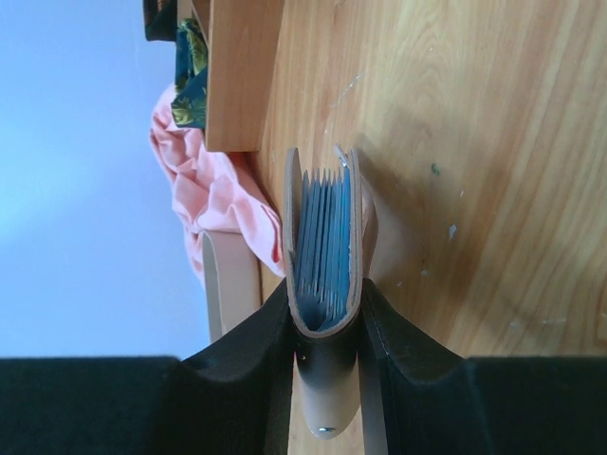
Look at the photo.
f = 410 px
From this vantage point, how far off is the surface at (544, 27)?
It's roughly 0.11 meters from the lens.

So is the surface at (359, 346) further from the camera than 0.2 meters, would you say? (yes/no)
no

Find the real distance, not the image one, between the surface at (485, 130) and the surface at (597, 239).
My estimate is 0.05 meters.

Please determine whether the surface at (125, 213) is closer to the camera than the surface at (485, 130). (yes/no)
no

